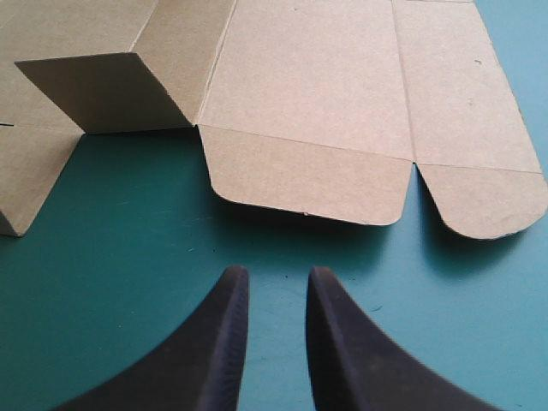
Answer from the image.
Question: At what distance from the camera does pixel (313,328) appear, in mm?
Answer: About 105 millimeters.

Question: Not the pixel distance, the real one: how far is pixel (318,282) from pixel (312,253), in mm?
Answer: About 188 millimeters.

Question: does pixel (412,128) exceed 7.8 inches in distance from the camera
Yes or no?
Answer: Yes.

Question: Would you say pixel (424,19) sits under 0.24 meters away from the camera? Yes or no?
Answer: No.

